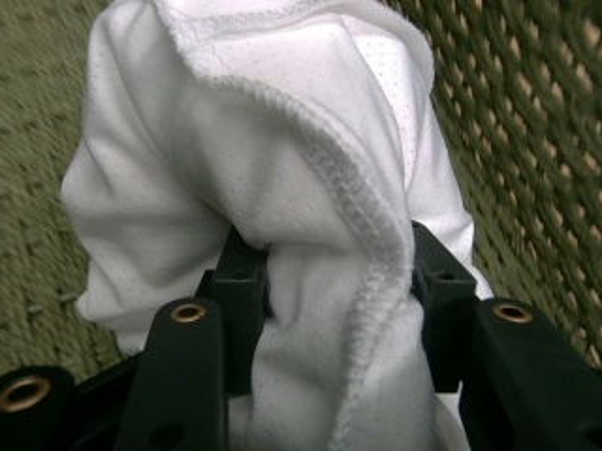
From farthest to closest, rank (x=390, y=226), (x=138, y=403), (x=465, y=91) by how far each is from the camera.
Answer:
(x=465, y=91) > (x=390, y=226) > (x=138, y=403)

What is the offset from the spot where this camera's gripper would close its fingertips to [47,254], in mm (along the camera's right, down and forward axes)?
(-98, 3, 33)

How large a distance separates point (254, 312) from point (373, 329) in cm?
2.1

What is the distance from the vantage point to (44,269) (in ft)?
0.47

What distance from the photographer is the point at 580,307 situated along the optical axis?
0.17m

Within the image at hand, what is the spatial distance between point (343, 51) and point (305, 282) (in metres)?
0.04

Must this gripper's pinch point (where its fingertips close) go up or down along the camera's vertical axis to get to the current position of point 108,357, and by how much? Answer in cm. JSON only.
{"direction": "down", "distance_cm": 3.9}

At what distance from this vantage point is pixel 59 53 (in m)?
0.17

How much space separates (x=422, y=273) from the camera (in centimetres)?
7.8

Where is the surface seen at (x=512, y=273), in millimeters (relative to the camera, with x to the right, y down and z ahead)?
(94, 21, 184)

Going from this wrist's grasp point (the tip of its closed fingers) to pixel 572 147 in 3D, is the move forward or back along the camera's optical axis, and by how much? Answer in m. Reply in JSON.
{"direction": "forward", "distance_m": 0.039}

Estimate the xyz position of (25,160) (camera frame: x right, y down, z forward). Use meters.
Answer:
(-0.108, -0.025, 0.154)

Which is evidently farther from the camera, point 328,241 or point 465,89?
point 465,89

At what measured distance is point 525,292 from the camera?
0.18 meters

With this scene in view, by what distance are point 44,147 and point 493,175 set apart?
19.3 cm

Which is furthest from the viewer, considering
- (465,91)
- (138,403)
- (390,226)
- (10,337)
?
(465,91)

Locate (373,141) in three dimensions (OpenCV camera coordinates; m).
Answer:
(0.013, -0.015, 0.076)

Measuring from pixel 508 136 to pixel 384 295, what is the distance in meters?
0.14

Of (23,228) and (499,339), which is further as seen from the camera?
(23,228)

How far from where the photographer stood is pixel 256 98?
0.07 m

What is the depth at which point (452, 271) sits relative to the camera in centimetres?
7.8

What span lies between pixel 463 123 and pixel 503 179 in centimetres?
3.2

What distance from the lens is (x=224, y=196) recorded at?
0.260ft

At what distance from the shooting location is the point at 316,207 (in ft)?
0.24

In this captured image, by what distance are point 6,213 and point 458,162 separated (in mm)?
193

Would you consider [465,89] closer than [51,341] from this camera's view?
No

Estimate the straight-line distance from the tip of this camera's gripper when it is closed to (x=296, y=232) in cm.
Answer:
4.0
